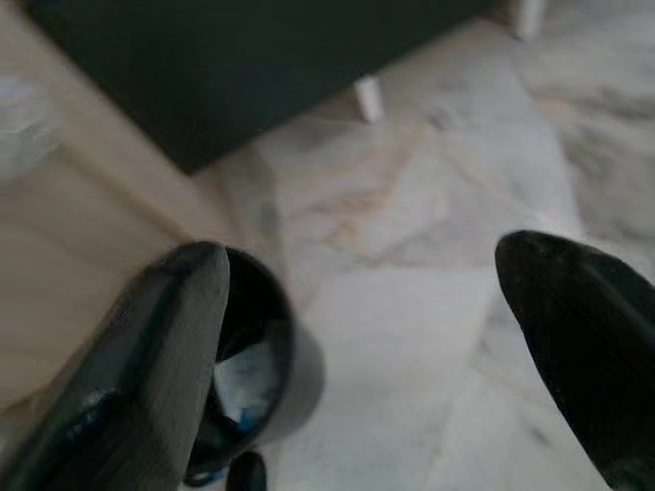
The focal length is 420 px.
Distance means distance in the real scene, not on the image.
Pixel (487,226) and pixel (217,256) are 792 mm apart.
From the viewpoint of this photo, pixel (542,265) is 81 mm away.
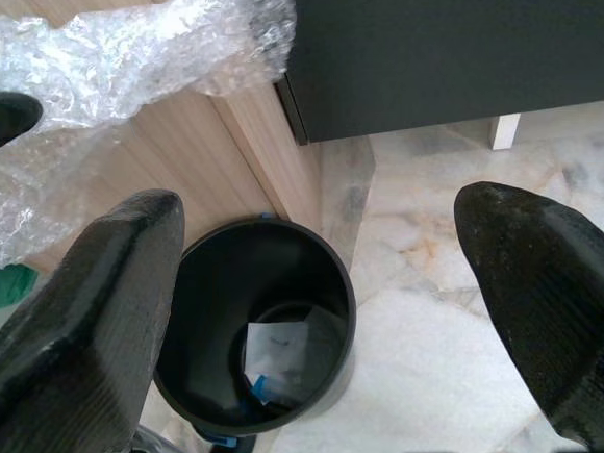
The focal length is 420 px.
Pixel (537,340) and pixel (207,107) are 417 mm apart.
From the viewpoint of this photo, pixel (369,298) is 808 mm away.
